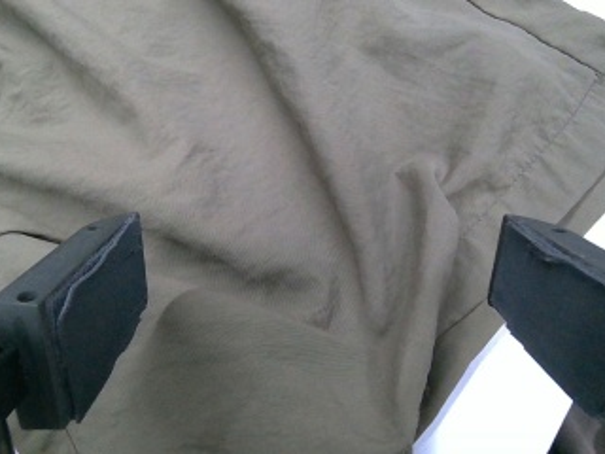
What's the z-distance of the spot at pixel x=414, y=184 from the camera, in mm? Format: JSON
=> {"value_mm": 150}
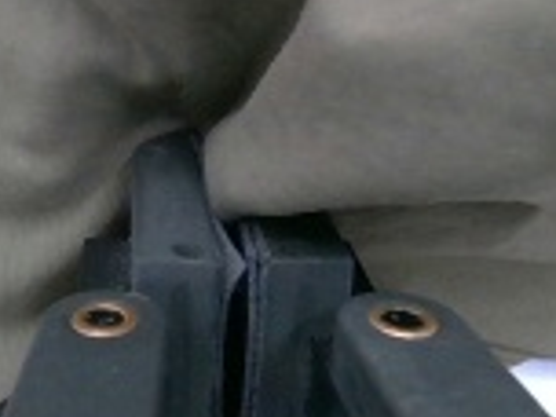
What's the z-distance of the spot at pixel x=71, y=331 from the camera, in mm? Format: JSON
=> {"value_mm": 72}
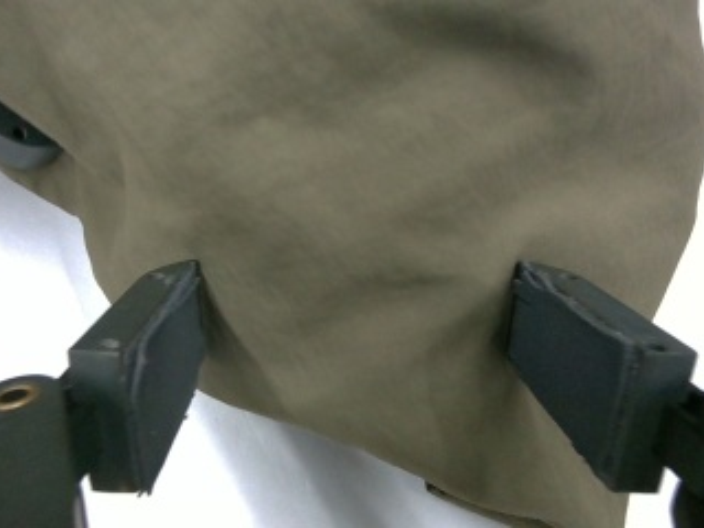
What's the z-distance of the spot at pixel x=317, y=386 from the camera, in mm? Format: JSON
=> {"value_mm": 94}
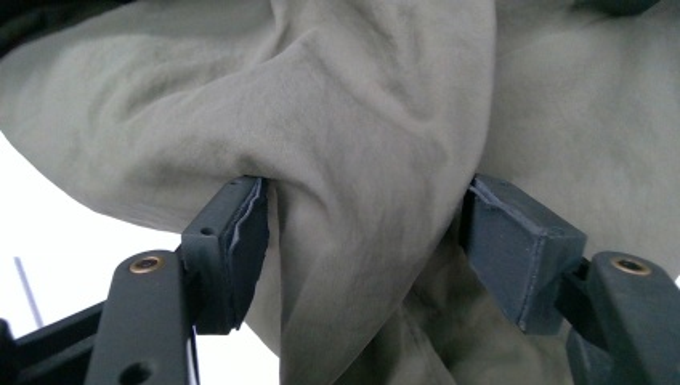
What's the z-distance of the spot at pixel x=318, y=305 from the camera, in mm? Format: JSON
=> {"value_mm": 98}
